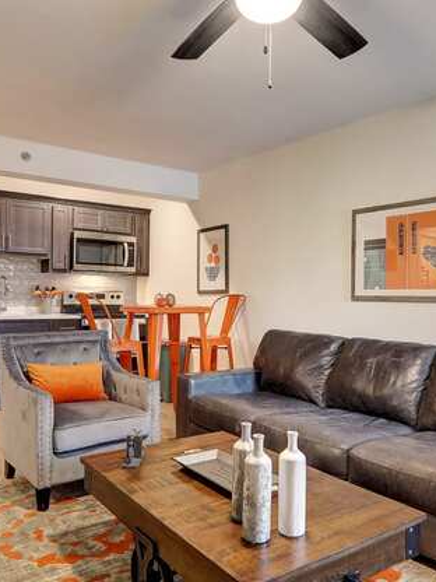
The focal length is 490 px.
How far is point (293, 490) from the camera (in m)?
1.42
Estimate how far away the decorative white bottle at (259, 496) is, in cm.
138.0
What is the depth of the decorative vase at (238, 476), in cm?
152.0
